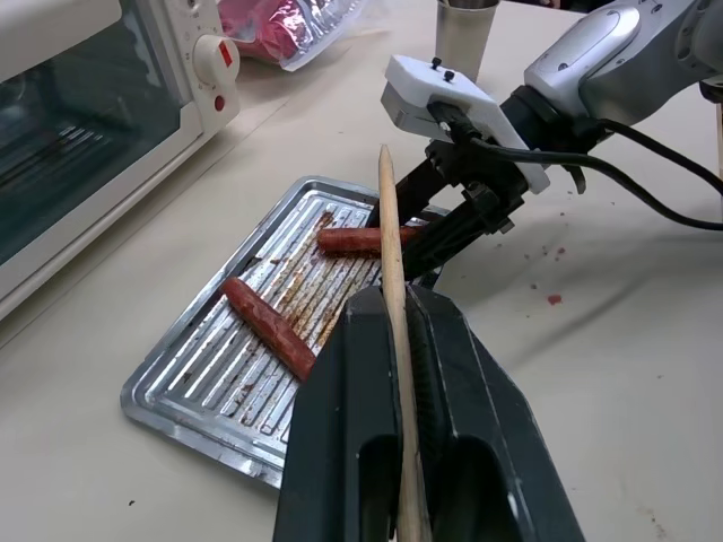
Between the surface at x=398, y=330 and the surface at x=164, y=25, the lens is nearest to the surface at x=398, y=330.
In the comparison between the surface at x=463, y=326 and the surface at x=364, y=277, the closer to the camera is the surface at x=463, y=326.
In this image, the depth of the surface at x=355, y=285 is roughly 29.2 centimetres.
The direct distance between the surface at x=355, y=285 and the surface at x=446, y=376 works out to 22.7 centimetres.
